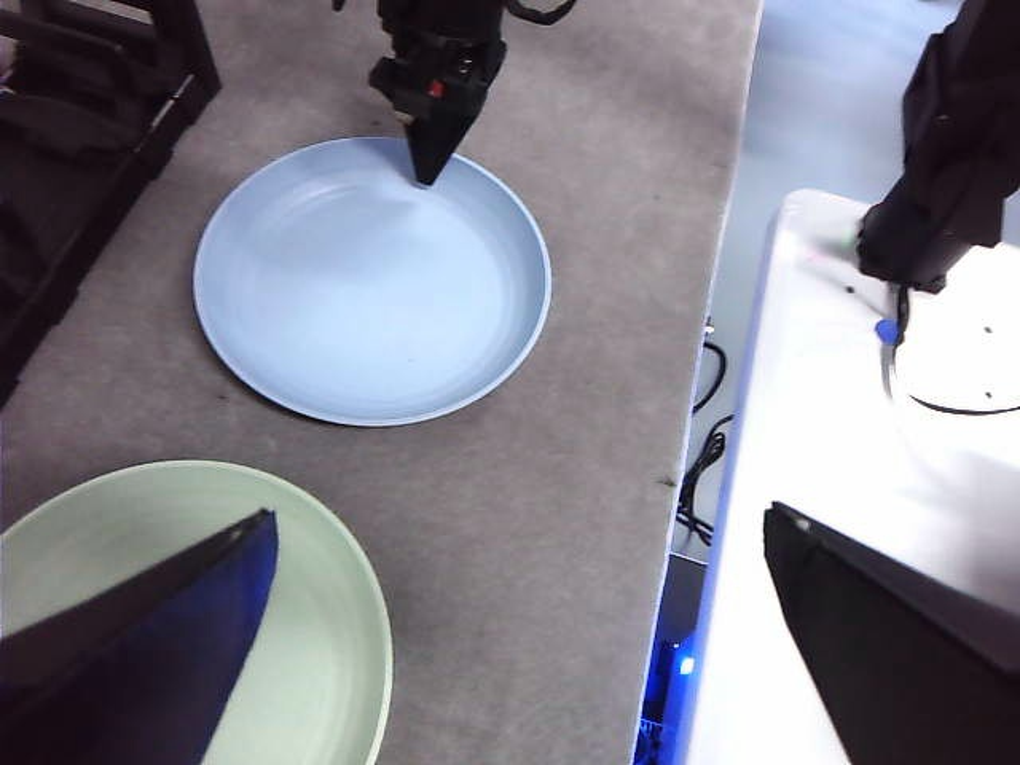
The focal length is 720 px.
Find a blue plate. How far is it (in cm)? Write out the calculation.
Location: (367, 295)
Endpoints: (195, 282), (550, 282)
Size in pixels = 550 − 195 = 355 px
True size ≈ 20.1 cm
Distance = focal length × true size ÷ size in pixels = 720 × 20.1 ÷ 355 = 40.8 cm
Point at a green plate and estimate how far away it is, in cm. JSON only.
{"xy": [309, 702], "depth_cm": 33.1}
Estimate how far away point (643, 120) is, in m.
0.523
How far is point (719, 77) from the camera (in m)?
0.552
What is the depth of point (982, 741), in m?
0.081
